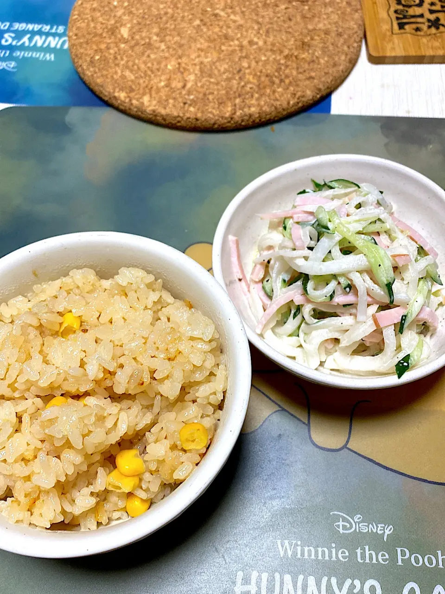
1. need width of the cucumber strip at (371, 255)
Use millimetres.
8
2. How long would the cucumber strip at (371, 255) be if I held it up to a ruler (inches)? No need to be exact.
2
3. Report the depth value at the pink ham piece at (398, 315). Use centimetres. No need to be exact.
31
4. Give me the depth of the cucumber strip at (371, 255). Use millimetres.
312
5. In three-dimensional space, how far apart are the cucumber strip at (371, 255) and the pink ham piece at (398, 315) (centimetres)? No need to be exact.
3
